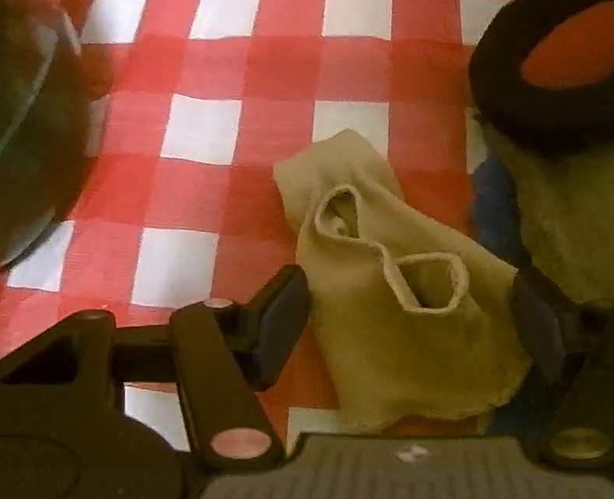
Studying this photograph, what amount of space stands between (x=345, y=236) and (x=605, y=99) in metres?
0.091

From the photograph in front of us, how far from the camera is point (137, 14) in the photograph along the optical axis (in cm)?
23.4

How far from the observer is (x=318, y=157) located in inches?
7.53

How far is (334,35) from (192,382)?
172 mm

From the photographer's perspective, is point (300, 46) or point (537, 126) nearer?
point (537, 126)

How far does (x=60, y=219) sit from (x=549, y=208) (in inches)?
6.67

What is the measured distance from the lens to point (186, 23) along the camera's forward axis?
0.229 m

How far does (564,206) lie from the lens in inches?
6.38

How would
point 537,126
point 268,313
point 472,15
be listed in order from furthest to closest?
point 472,15, point 537,126, point 268,313

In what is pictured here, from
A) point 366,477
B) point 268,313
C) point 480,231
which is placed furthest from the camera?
point 480,231

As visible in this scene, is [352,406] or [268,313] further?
[352,406]

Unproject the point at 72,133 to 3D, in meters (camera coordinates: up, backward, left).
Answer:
(0.037, -0.192, 0.084)

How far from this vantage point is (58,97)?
0.581 feet

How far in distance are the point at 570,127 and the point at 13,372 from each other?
158mm

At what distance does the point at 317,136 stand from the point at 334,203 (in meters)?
0.034

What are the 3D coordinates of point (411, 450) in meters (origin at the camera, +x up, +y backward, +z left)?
(-0.024, -0.065, -0.011)

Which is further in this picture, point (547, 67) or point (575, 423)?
point (547, 67)

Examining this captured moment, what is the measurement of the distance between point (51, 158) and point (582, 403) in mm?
173

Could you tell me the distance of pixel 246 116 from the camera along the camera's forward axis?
0.691ft

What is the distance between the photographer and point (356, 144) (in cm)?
19.4

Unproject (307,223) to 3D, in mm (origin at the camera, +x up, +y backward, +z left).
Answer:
(8, -181, 0)

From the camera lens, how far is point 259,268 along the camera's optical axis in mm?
192

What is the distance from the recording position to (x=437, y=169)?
0.645 ft
